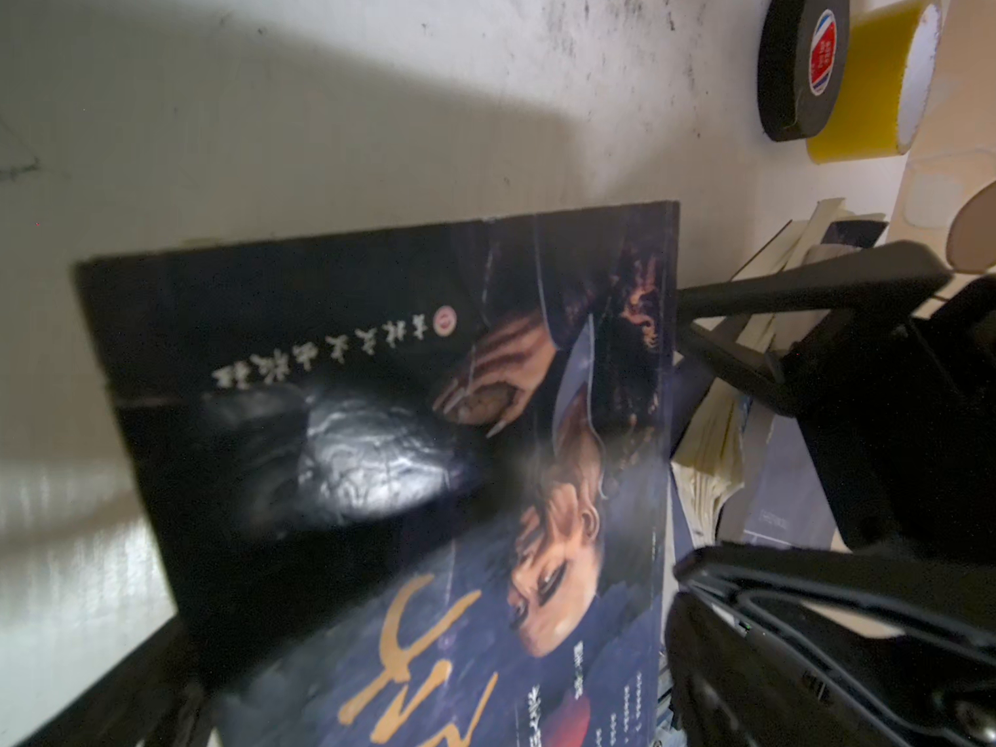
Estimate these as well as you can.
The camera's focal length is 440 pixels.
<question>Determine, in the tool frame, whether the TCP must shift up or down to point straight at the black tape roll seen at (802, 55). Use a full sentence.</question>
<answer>In gripper coordinates, pointing straight at the black tape roll seen at (802, 55) requires the gripper to move up.</answer>
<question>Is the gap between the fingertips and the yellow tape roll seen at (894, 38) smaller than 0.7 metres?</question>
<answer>Yes.</answer>
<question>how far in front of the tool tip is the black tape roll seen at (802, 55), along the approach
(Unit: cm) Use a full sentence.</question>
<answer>For the fingertips to be even with the black tape roll seen at (802, 55), the arm must advance 23.5 centimetres.</answer>
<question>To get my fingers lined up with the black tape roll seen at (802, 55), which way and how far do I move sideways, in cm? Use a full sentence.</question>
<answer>Centering the tool tip on the black tape roll seen at (802, 55) calls for a sideways translation of 20.2 centimetres right.</answer>
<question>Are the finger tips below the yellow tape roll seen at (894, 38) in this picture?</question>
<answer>Yes.</answer>
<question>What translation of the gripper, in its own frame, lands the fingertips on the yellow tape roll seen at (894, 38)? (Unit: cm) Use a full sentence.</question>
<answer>Measured from the fingertips in gripper coordinates, the yellow tape roll seen at (894, 38) lies 27.9 centimetres right, 13.6 centimetres up and 26.9 centimetres forward.</answer>
